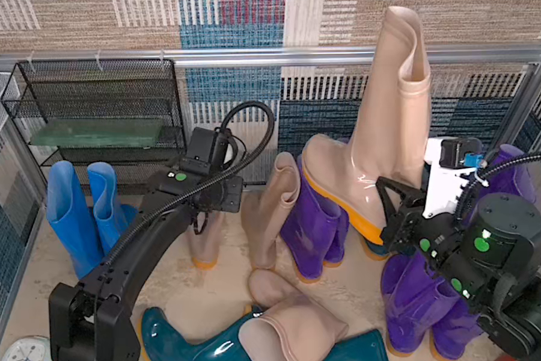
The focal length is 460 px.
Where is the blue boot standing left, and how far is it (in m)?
(67, 210), 0.826 m
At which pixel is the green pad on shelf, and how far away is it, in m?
(53, 132), 0.997 m
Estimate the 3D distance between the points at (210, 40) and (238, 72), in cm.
9.6
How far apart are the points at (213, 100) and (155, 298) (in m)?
0.477
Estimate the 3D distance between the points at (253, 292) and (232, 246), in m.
0.159
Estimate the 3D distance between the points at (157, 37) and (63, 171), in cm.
33.5
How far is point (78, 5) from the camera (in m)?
0.880
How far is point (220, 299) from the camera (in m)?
1.022
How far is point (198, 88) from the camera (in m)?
1.042
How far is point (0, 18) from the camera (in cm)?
89.9
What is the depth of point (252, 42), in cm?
95.7
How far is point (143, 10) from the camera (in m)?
0.894
